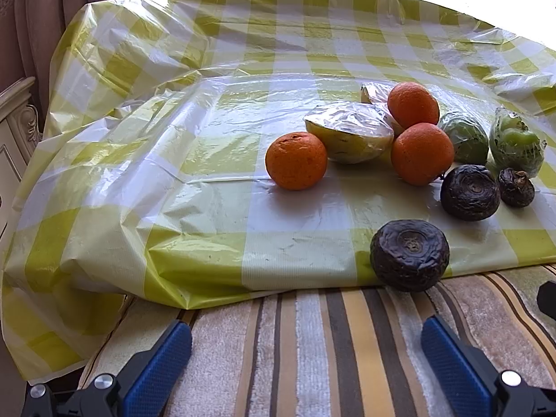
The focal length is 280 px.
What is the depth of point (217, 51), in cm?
40.2
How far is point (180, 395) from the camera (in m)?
0.090
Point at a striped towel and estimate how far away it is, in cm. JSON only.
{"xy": [307, 414], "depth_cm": 8.4}
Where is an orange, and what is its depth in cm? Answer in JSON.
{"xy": [297, 160], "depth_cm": 15.3}
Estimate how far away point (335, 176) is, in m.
0.183
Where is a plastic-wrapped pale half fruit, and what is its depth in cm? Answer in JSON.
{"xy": [354, 131], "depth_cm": 16.2}
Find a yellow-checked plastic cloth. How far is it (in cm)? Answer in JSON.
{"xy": [146, 192], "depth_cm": 14.6}
